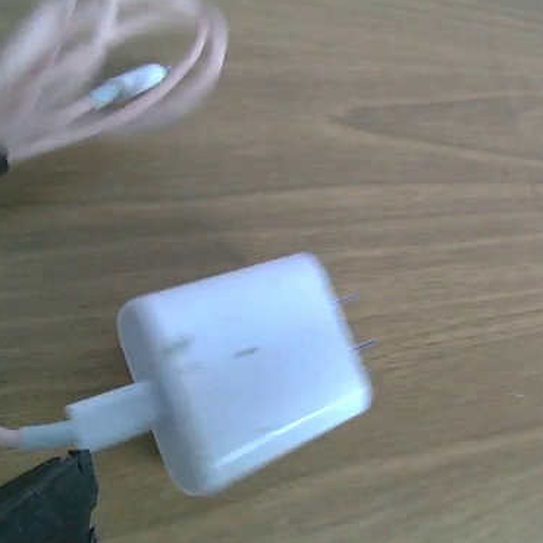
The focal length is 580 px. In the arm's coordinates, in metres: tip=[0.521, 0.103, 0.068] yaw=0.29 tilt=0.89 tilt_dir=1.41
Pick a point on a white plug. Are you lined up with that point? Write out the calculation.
White plug: pixel (244, 358)
Going straight down, the gripper lands at: (255, 486)
Error right in the picture ~ -0.013 m
Error up in the picture ~ 0.026 m
Picture right, in the arm's axes = (cos(yaw), sin(yaw)) = (cos(0.29), sin(0.29)) = (0.958, 0.286)
Picture up, in the arm's axes = (-sin(yaw), cos(yaw)) = (-0.286, 0.958)
Move = error right * picture right + error up * picture up = -0.013 * (0.958, 0.286) + 0.026 * (-0.286, 0.958) = (-0.020, 0.021) m
New position = tip + move = (0.521, 0.103) + (-0.020, 0.021) = (0.501, 0.124) m
Length of the move = sqrt((-0.020)**2 + 0.021**2) = 0.029 m
Lined up (within 0.02 m)? 0.029 >= 0.02, so no
